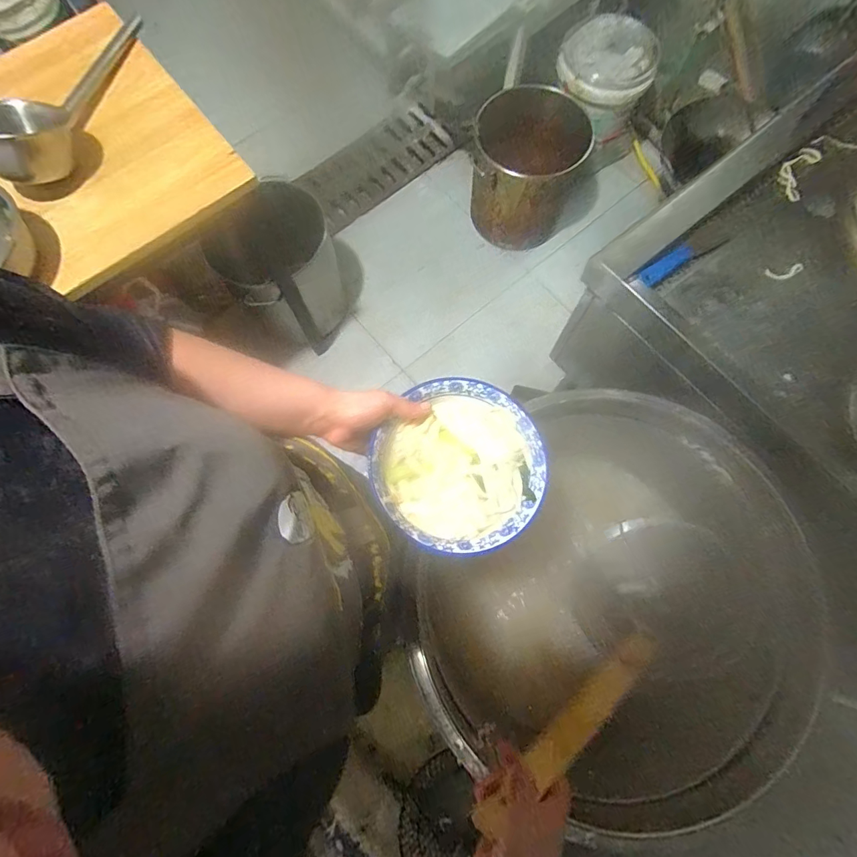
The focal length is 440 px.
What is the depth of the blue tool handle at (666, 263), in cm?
76.4
